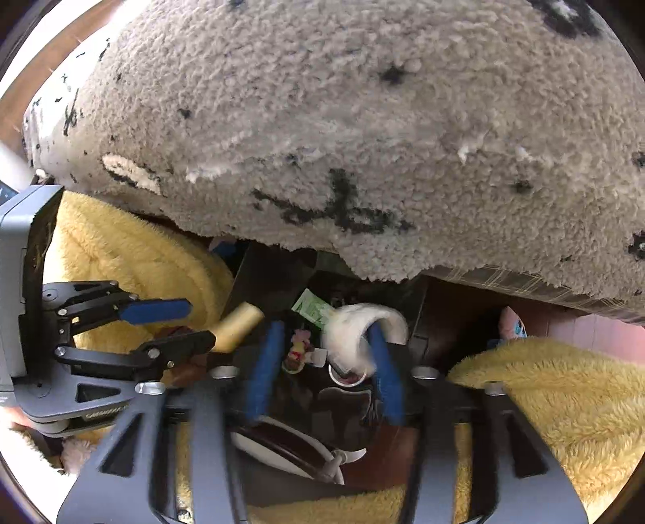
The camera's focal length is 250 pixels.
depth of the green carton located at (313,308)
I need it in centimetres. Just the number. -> 40.7
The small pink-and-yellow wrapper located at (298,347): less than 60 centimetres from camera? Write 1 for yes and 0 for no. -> 1
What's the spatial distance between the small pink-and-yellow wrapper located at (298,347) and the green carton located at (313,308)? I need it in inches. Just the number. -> 2.8
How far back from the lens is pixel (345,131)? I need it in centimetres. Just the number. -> 8.3
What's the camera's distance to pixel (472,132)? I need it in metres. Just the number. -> 0.062
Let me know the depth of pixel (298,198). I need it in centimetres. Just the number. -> 13.6
